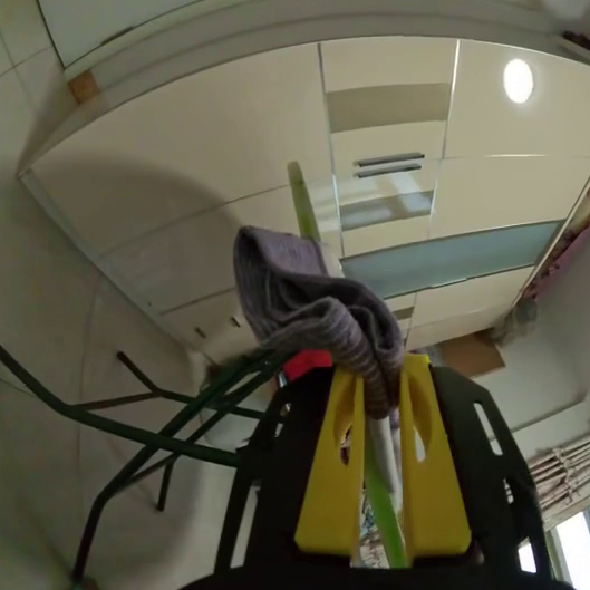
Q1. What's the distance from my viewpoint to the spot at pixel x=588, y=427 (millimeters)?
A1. 2327mm

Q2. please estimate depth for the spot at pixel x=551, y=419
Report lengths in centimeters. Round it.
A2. 259cm

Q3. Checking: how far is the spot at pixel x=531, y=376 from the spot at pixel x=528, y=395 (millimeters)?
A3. 261mm

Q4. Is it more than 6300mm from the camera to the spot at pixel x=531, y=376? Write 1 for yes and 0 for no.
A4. 0

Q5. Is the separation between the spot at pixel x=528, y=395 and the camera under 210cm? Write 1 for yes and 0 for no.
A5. 0

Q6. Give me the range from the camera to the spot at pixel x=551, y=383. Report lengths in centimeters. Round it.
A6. 286cm

